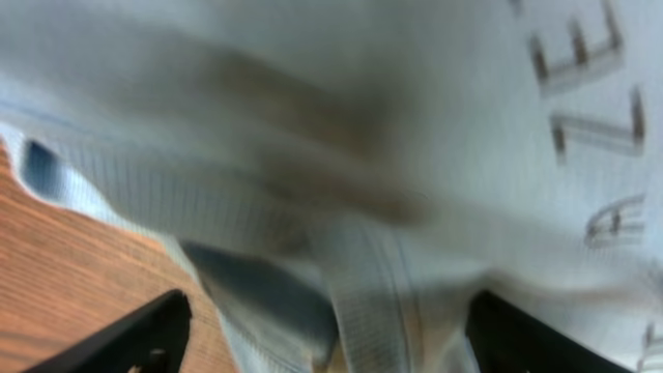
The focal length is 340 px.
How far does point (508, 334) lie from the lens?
0.245ft

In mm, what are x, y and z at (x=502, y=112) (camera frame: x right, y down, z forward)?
(45, -19, 86)

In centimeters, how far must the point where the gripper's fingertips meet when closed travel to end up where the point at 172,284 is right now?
6.2

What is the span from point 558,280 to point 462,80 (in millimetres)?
64

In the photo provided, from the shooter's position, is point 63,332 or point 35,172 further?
point 63,332

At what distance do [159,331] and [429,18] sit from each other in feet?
0.323

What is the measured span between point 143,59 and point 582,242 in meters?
0.127

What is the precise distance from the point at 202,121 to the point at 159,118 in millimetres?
11

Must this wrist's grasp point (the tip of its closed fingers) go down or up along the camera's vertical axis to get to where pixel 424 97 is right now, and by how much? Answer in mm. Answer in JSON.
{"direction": "up", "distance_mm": 57}

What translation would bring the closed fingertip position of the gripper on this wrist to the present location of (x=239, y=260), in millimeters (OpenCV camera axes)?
(-26, -12, 5)

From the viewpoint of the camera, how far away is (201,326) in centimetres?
12.7

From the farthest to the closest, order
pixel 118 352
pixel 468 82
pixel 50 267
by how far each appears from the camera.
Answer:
pixel 50 267, pixel 468 82, pixel 118 352

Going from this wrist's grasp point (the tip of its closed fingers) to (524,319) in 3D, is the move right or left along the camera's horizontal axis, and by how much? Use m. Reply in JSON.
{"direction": "right", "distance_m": 0.043}

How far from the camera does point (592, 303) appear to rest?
9.8 cm

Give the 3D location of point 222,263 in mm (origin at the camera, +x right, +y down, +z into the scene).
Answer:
(-32, 24, 101)

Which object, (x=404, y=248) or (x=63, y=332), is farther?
(x=63, y=332)

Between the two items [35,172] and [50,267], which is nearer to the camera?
[35,172]

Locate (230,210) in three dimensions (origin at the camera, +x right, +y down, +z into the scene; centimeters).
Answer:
(-2.7, 0.7, 9.4)

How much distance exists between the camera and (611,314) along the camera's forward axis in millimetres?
100

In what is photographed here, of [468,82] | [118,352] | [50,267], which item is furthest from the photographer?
[50,267]

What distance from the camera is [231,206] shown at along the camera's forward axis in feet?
0.308

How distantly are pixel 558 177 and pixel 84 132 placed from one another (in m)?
0.127

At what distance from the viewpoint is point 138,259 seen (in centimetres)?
11.8

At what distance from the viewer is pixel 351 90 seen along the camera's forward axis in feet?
0.283

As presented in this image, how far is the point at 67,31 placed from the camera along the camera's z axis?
0.080 meters

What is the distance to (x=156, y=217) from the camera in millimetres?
96

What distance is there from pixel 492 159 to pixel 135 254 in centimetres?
11.9
